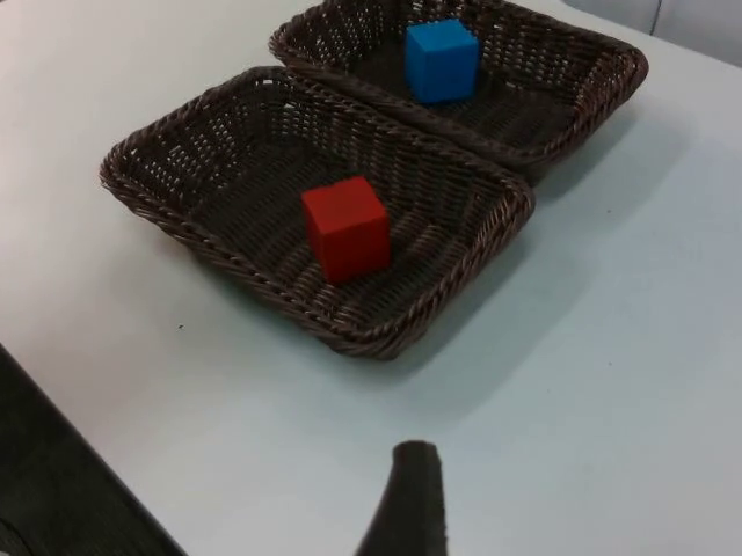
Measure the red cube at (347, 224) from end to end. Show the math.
Real size ≈ 6.8 cm
Edge pixels: (335, 183), (362, 274)
Size in the image = √((362 − 335)² + (274 − 183)²) = 95 px
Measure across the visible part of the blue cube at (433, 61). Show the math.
Real size ≈ 6.8 cm
Edge pixels: (405, 61), (479, 61)
Size in the image = 479 − 405 = 74 px
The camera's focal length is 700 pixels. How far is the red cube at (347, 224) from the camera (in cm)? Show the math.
Distance from the camera = focal length × real size ÷ size in the image = 700 × 6.8 ÷ 95 = 50.1 cm
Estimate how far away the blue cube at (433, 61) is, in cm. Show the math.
Distance from the camera = focal length × real size ÷ size in the image = 700 × 6.8 ÷ 74 = 64.3 cm
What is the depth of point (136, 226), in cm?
57.6
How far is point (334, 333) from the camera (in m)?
0.411
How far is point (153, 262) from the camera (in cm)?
54.7
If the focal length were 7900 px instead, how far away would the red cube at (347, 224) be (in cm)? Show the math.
Distance from the camera = focal length × real size ÷ size in the image = 7900 × 6.8 ÷ 95 = 565.5 cm
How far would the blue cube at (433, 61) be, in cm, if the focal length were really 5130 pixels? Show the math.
Distance from the camera = focal length × real size ÷ size in the image = 5130 × 6.8 ÷ 74 = 471.4 cm
